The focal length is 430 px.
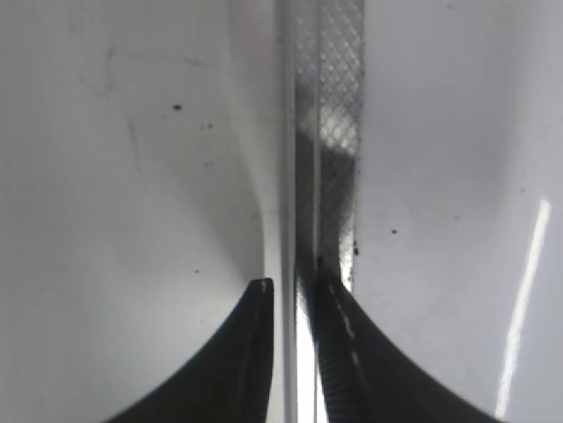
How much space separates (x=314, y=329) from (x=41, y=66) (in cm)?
9.7

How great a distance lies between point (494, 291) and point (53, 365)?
0.437 feet

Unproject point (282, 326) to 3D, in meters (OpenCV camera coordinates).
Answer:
(0.000, 0.039, 0.131)

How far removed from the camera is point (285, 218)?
0.388ft

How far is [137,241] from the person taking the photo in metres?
0.119

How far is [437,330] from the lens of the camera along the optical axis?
0.134 m

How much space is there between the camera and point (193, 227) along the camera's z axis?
0.119 m

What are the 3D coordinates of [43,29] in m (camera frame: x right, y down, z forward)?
(-0.054, -0.038, 0.099)

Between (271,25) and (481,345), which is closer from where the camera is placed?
(271,25)

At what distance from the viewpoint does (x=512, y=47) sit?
10.5 centimetres

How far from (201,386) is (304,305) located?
0.180 feet

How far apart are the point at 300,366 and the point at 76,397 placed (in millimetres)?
70

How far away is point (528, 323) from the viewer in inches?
5.40

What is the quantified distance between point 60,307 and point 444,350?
0.116m

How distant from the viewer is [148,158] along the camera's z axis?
0.362 feet

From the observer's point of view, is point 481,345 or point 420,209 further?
point 481,345

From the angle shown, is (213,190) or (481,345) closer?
(213,190)

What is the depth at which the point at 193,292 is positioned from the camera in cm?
12.6

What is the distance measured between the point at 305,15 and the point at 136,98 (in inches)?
1.75

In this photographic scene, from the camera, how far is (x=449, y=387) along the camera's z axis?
0.144m

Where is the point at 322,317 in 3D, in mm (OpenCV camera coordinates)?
(10, 30, 109)
